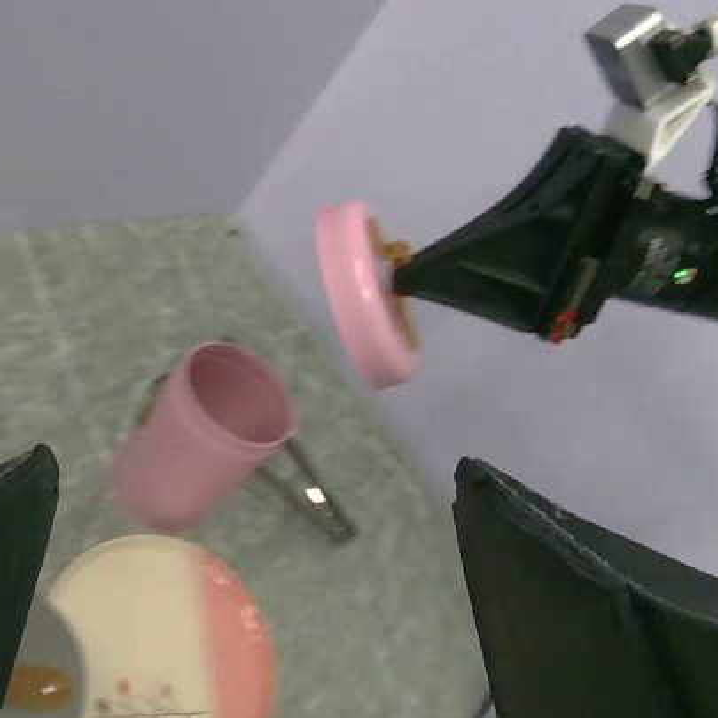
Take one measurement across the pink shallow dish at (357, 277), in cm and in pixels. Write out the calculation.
True span ≈ 9.7 cm
Edges: (333, 206), (391, 385)
Span in the image = √((391 - 333)² + (385 - 206)²) = 188 px
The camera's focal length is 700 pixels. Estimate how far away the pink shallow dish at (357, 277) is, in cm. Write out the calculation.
Depth = focal length · true span / span in the image = 700 · 9.7 / 188 = 36.1 cm
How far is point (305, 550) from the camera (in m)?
0.72
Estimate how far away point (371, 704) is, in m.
0.66
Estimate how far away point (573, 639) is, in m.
0.09
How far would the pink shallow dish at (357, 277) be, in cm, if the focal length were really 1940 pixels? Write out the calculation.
Depth = focal length · true span / span in the image = 1940 · 9.7 / 188 = 100.1 cm
